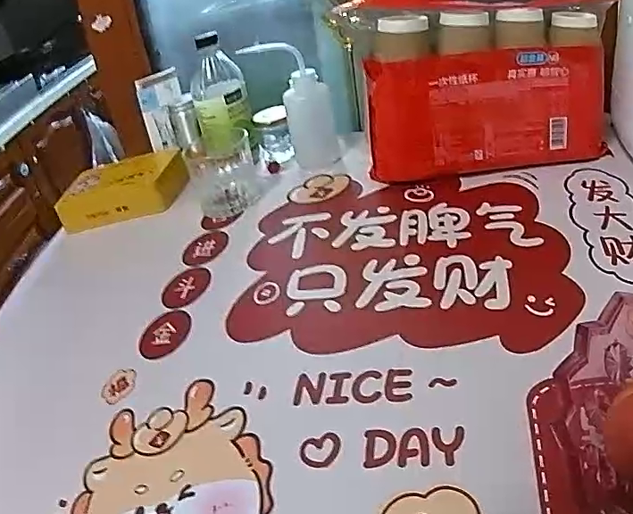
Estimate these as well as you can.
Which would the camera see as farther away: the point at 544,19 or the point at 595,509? The point at 544,19.
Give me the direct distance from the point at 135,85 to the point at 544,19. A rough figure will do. Approximately 57 cm.
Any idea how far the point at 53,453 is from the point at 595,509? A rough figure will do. Approximately 43 cm.
